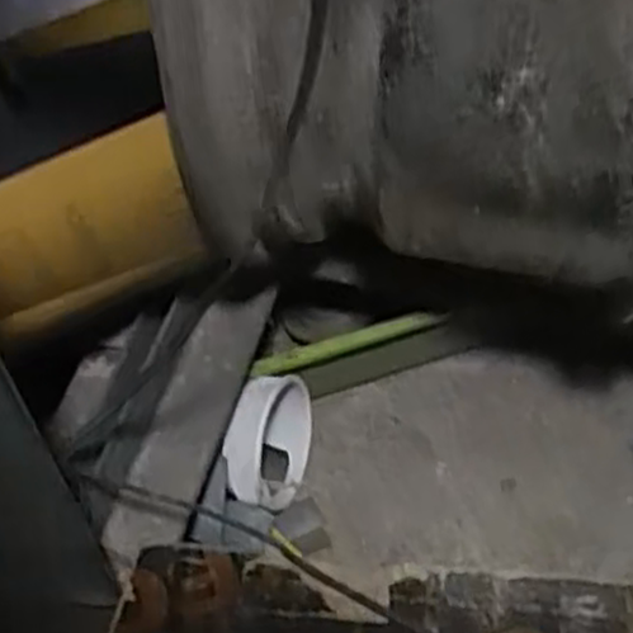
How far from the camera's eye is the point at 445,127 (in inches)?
16.56

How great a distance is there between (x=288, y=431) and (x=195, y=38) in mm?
333

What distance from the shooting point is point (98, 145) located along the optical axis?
0.443 meters

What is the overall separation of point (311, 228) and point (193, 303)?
3.52 inches

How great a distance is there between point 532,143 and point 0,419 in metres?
0.242

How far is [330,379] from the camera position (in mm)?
736

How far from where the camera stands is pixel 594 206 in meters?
0.446

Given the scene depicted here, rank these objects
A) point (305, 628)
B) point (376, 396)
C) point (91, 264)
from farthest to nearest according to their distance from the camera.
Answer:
1. point (376, 396)
2. point (91, 264)
3. point (305, 628)

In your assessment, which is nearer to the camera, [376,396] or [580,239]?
[580,239]

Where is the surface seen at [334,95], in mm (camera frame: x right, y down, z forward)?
(9, -99, 467)

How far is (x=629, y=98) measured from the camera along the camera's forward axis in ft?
1.272

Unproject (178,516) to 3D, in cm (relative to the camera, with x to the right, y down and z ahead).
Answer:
(-8.0, 11.6, 55.4)

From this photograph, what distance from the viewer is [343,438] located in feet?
2.369

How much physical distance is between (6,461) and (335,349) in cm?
32.3

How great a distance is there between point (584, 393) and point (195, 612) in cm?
39.8

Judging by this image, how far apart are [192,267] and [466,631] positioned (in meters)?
0.258

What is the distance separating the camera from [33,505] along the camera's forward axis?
418mm

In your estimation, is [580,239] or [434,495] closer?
[580,239]

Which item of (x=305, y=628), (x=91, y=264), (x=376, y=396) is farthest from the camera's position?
(x=376, y=396)

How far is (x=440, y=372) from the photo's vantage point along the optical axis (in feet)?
2.465

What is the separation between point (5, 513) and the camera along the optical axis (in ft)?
1.424

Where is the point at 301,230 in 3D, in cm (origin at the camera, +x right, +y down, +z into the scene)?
(-0.8, -4.7, 56.1)
